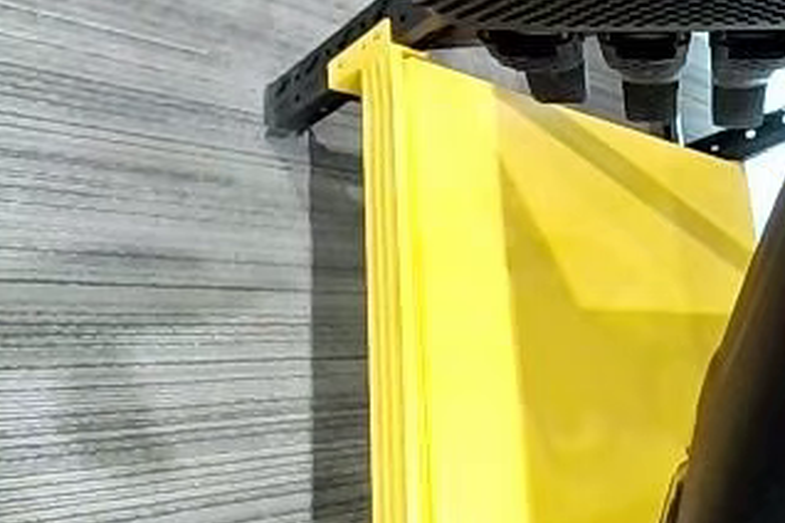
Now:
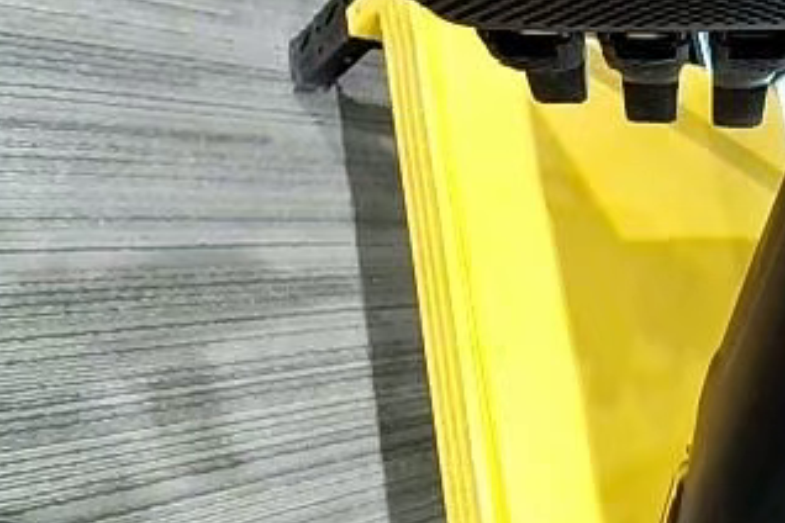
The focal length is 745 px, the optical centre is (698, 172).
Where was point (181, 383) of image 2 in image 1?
[112, 426]
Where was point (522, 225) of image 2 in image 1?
[481, 287]
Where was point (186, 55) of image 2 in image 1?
[158, 90]
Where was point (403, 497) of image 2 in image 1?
out of view
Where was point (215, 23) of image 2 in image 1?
[192, 60]
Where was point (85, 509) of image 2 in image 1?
out of view
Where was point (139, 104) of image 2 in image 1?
[104, 137]
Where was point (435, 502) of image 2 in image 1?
out of view
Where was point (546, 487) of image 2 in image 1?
out of view
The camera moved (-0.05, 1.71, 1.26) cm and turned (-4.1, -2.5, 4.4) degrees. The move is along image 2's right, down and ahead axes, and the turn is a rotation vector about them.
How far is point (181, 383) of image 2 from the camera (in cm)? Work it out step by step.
Same point in image 1: (112, 426)
Lens distortion: small
Without the rotation = (112, 426) rotated by (4.1, 2.5, -4.4) degrees = (193, 401)
Shift in y = 401 - 383 = 18 px
Pixels from centre = 401 - 172 = 229 px
Depth = (focal length * move down - pixels from centre * move ahead) / shift = (745 * 1.71 - 229 * 1.26) / 18 = (1273.95 - 288.54) / 18 = 985.41 / 18 = 54.7 cm
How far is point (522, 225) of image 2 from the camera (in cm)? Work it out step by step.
Same point in image 1: (481, 287)
Lens distortion: small
Without the rotation = (481, 287) rotated by (4.1, 2.5, -4.4) degrees = (525, 247)
Shift in y = 247 - 225 = 22 px
Pixels from centre = 247 - 172 = 75 px
Depth = (focal length * move down - pixels from centre * move ahead) / shift = (745 * 1.71 - 75 * 1.26) / 22 = (1273.95 - 94.5) / 22 = 1179.45 / 22 = 53.6 cm
